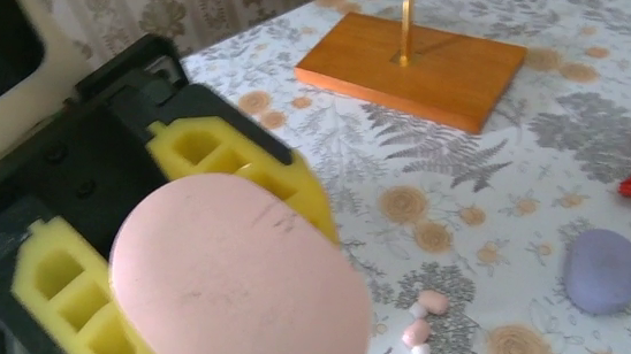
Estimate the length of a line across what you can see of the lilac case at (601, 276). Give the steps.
Physical span ≈ 6.1 cm
Edges: (601, 229), (601, 314)
Span in the image = 314 − 229 = 85 px
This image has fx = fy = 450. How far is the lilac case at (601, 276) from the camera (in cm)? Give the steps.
Depth = focal length × physical span / span in the image = 450 × 6.1 / 85 = 32.3 cm
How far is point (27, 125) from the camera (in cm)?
13.0
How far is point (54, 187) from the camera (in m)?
0.126
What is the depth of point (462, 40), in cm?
47.9
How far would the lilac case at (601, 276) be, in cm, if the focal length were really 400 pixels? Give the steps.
Depth = focal length × physical span / span in the image = 400 × 6.1 / 85 = 28.7 cm
